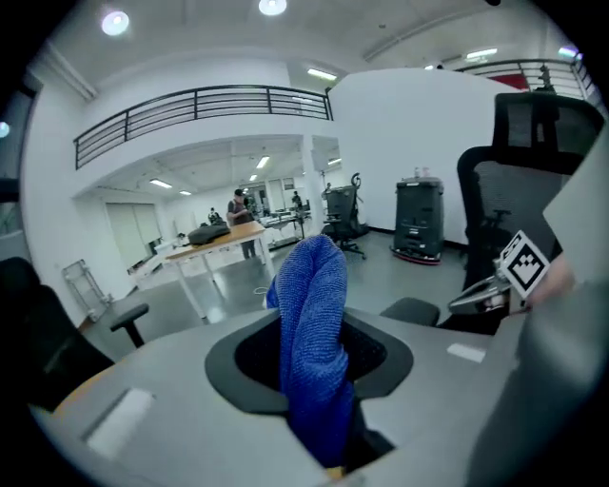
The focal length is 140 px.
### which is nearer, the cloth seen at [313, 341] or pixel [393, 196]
The cloth seen at [313, 341].

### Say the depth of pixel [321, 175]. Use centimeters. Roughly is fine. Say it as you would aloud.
Two hundred seventy-eight centimetres.

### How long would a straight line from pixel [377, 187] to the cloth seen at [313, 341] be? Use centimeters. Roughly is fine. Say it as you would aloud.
Three hundred seventeen centimetres.

